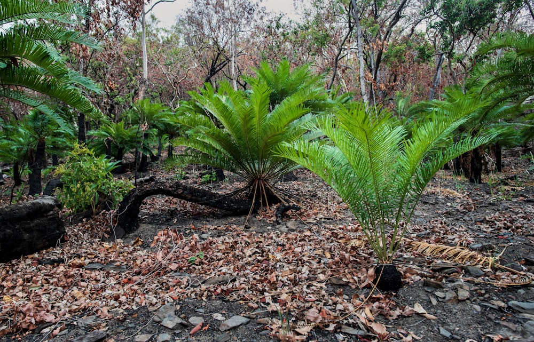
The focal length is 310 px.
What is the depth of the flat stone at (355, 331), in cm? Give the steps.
Endpoints: (340, 328), (366, 334)
True size ≈ 18.5 cm
Size in pixels = √((366 − 340)² + (334 − 328)²) = 27 px
Distance from the camera = focal length × true size ÷ size in pixels = 310 × 18.5 ÷ 27 = 212.4 cm
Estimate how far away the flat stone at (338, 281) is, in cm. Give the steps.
Endpoints: (329, 280), (348, 283)
True size ≈ 17.4 cm
Size in pixels = √((348 − 329)² + (283 − 280)²) = 19 px
Distance from the camera = focal length × true size ÷ size in pixels = 310 × 17.4 ÷ 19 = 283.9 cm
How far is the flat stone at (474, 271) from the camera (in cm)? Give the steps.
Endpoints: (464, 267), (484, 274)
True size ≈ 18.3 cm
Size in pixels = √((484 − 464)² + (274 − 267)²) = 21 px
Distance from the camera = focal length × true size ÷ size in pixels = 310 × 18.3 ÷ 21 = 270.1 cm
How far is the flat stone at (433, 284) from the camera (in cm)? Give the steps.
Endpoints: (423, 281), (443, 286)
True size ≈ 17.1 cm
Size in pixels = √((443 − 423)² + (286 − 281)²) = 21 px
Distance from the camera = focal length × true size ÷ size in pixels = 310 × 17.1 ÷ 21 = 252.4 cm
